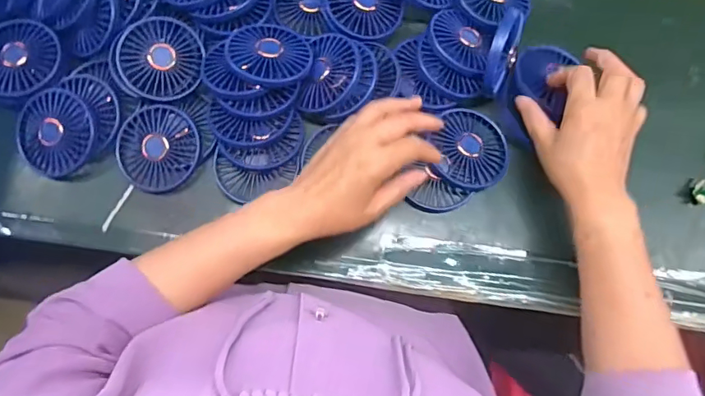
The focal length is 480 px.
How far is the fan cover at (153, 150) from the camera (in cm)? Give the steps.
Edges: (158, 104), (158, 194)
Physical size: about 9.3 cm
Apparent size = 194 - 104 = 90 px
Depth = focal length * physical size / apparent size = 480 * 9.3 / 90 = 49.6 cm
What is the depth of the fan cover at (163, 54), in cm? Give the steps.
Edges: (110, 59), (204, 59)
Physical size: about 9.9 cm
Apparent size = 204 - 110 = 94 px
Depth = focal length * physical size / apparent size = 480 * 9.9 / 94 = 50.6 cm
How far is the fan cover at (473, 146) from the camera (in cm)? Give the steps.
Edges: (470, 109), (470, 193)
Physical size: about 8.6 cm
Apparent size = 193 - 109 = 84 px
Depth = focal length * physical size / apparent size = 480 * 8.6 / 84 = 49.1 cm
